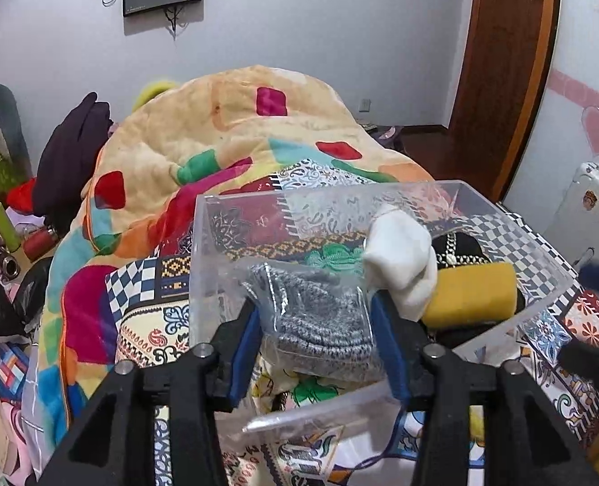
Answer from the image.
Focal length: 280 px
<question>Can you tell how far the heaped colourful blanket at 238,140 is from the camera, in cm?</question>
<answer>52.5 centimeters.</answer>
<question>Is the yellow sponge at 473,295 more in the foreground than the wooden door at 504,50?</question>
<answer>Yes.</answer>
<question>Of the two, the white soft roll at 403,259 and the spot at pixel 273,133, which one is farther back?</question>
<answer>The spot at pixel 273,133.</answer>
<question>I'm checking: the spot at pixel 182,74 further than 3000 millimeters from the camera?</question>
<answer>No.</answer>
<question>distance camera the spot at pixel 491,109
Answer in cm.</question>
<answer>146.6 centimeters.</answer>
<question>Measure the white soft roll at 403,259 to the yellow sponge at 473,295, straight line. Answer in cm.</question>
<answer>6.6 centimeters.</answer>
